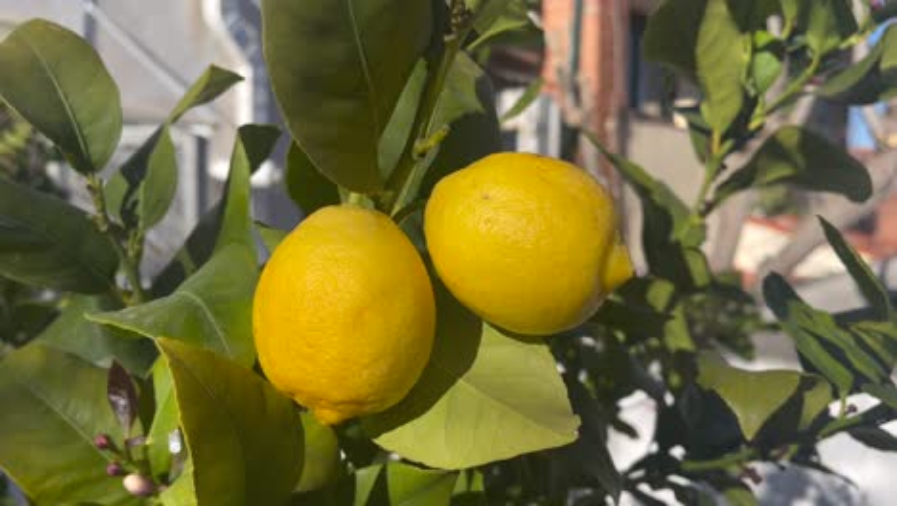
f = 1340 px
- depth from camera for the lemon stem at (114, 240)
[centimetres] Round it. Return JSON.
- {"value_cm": 58}
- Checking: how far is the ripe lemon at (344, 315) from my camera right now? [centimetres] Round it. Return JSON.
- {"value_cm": 44}
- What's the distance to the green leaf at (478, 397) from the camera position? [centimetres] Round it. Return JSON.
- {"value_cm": 47}
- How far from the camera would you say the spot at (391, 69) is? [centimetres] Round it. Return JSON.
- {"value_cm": 45}
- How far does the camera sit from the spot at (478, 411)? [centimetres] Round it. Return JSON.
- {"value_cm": 47}
